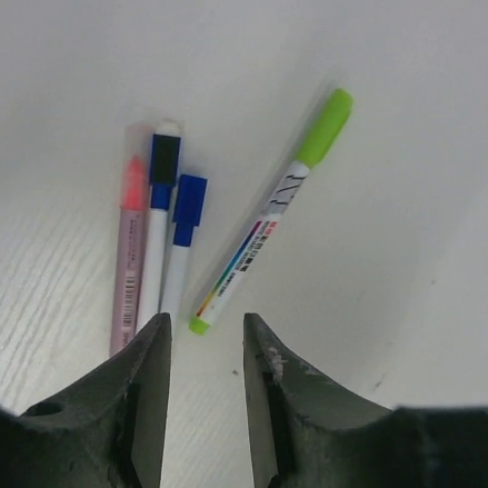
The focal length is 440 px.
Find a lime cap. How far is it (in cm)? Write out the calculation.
Position in the image: (335, 113)
Endpoints: (305, 164), (347, 92)
Span in the image = √((347 − 305)² + (164 − 92)²) = 83 px
Physical span ≈ 4.0 cm
Depth = focal length × physical span / span in the image = 440 × 4.0 / 83 = 21.2 cm
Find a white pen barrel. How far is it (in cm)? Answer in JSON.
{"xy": [150, 291], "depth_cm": 20.9}
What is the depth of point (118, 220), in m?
0.21
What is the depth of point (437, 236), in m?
0.24
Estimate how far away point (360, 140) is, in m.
0.23
